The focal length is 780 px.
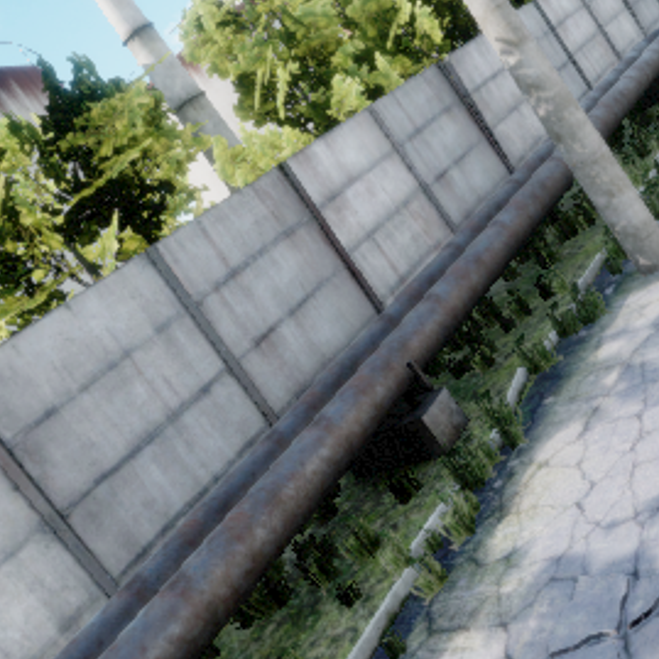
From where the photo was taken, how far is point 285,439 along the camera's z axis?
336 inches

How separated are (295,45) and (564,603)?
559 inches

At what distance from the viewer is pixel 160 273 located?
10427 mm

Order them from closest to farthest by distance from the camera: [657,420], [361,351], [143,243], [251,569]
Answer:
[657,420]
[251,569]
[361,351]
[143,243]

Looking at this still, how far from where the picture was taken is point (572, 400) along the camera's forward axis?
7668mm

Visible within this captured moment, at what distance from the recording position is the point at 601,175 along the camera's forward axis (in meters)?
8.72

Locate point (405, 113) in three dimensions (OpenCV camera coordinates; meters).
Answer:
(1.50, -4.25, 14.89)

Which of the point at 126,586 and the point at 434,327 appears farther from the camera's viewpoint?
the point at 434,327

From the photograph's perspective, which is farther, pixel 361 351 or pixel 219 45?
pixel 219 45

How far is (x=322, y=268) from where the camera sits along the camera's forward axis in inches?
482

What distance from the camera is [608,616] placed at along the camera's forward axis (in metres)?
4.86

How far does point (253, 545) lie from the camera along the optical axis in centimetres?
684

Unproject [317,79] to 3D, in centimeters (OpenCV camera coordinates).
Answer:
(-25, -555, 1688)

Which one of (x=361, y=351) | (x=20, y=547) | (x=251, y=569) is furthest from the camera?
(x=361, y=351)

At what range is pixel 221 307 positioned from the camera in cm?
1089

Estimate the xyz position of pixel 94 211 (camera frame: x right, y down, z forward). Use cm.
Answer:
(-423, -221, 1456)

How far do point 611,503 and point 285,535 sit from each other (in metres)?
2.80

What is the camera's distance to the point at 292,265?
11.9m

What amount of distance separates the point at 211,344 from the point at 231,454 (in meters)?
1.45

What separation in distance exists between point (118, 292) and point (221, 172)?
802cm

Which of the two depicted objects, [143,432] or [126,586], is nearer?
[126,586]

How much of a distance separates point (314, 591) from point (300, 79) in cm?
1207

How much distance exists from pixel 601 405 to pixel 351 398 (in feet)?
8.04
